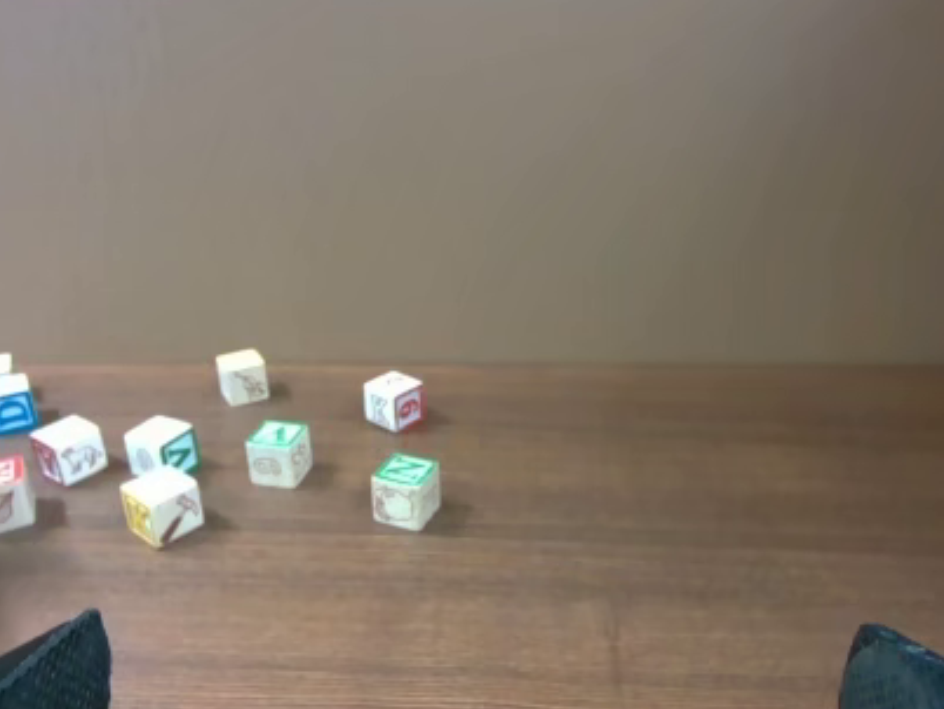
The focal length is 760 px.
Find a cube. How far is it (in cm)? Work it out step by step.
Location: (407, 477)
Opposite edges: (406, 454), (406, 527)
Apparent size = 527 - 454 = 73 px
True size ≈ 4.1 cm
Depth = focal length × true size / apparent size = 760 × 4.1 / 73 = 42.7 cm
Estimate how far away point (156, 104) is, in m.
0.557
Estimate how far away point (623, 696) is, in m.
0.324
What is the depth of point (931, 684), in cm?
7.7
